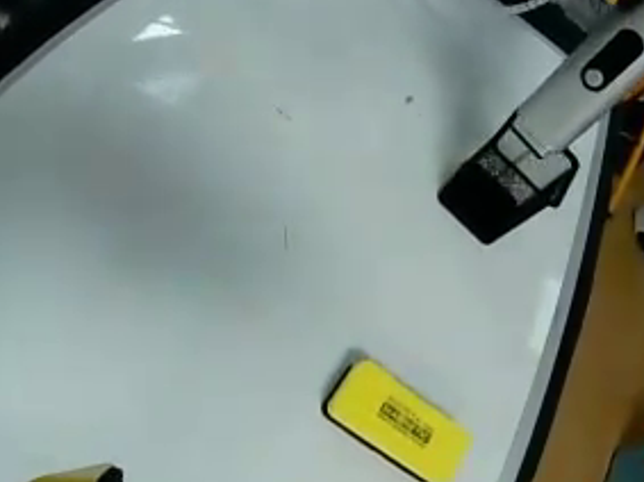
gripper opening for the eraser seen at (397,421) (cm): 5
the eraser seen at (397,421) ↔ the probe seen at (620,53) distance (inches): 12
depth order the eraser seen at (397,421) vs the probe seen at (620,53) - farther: eraser
